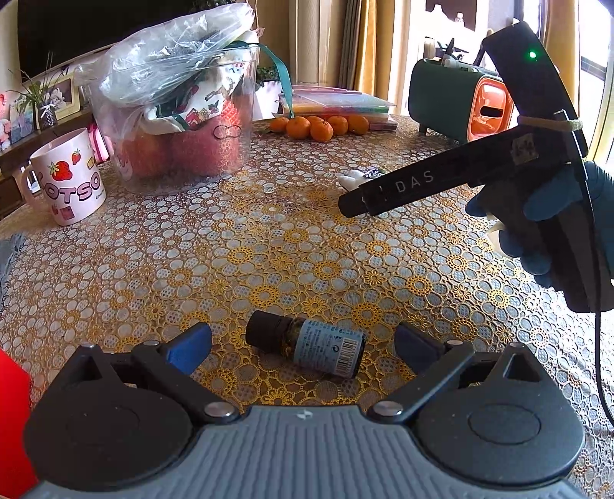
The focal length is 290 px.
Question: how far between the point at (278, 294) and the point at (82, 102)
Answer in cm. Leave out the unit.
Answer: 183

Question: Give the pixel coordinates of the small dark bottle.
Answer: (307, 346)

